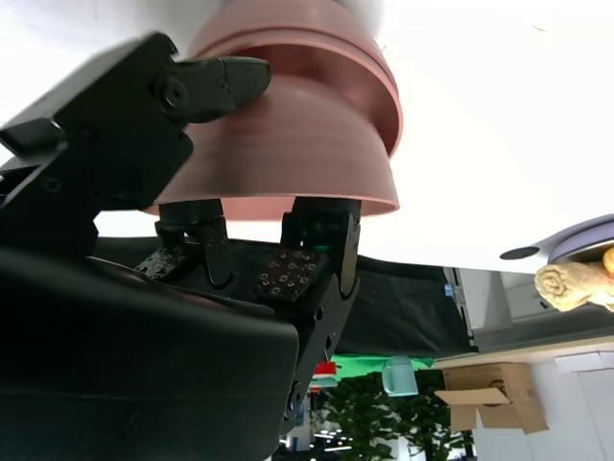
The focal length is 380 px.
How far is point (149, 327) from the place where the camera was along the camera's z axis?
61 millimetres

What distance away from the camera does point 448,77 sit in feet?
0.845

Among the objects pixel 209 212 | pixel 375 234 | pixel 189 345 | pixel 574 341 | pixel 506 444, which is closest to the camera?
pixel 189 345

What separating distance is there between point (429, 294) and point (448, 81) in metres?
0.766

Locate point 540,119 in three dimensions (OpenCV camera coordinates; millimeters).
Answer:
(187, -92, 303)

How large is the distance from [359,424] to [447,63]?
11.789 ft

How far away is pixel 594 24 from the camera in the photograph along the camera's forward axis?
8.90 inches

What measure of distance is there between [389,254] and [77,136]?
1.719 ft

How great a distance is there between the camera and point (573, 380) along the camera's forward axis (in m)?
1.604

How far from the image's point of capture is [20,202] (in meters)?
0.062

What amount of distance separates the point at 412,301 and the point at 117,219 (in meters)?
0.706

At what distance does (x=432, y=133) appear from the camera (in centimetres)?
31.2

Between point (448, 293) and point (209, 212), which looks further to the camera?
point (448, 293)

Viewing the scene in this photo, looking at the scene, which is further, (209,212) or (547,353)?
(547,353)

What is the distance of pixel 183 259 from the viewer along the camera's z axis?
0.419 feet

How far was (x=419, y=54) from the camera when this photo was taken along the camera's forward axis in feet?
0.783

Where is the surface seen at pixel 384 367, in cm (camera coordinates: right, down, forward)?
(18.2, 32.7, 92.3)

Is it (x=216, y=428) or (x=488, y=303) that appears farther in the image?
(x=488, y=303)

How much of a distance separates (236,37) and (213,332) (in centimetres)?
11.8

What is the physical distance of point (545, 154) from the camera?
34.6 centimetres

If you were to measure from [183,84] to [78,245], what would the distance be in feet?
0.141

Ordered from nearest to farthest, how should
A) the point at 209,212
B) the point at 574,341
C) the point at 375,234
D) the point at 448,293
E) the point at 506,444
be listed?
the point at 209,212 < the point at 375,234 < the point at 448,293 < the point at 574,341 < the point at 506,444

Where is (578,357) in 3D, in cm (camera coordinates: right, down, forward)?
(112.0, 51.7, 155.4)
